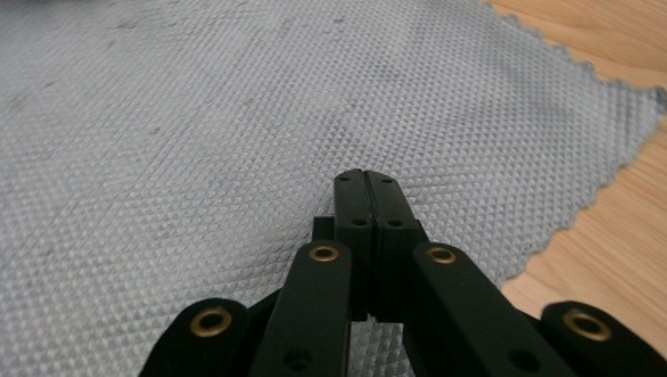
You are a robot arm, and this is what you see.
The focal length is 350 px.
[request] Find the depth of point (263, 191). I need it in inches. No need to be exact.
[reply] ~5 inches
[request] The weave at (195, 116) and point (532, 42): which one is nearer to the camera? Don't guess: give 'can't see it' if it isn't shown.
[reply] The weave at (195, 116)
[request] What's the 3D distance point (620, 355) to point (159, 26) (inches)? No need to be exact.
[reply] ~9 inches
